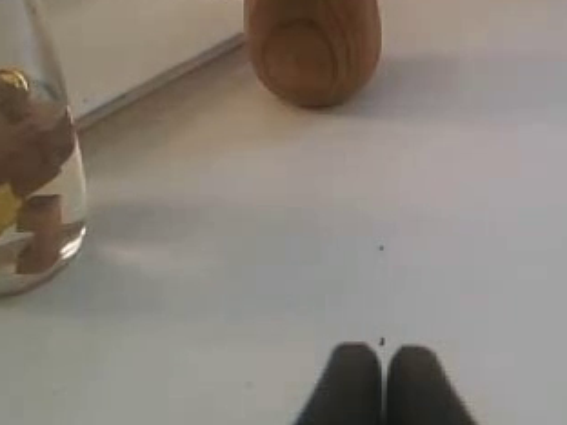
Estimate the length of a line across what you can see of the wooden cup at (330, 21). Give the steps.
Physical span: about 7.4 cm
Opposite edges: (246, 21), (378, 21)
Span in pixels = 378 - 246 = 132 px
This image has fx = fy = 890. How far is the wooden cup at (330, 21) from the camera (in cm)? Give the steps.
Distance from the camera = focal length * physical span / span in pixels = 890 * 7.4 / 132 = 49.9 cm
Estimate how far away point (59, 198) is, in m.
0.38
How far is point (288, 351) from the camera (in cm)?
35.9
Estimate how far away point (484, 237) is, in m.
0.42
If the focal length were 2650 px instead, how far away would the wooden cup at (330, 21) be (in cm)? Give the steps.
Distance from the camera = focal length * physical span / span in pixels = 2650 * 7.4 / 132 = 148.6 cm
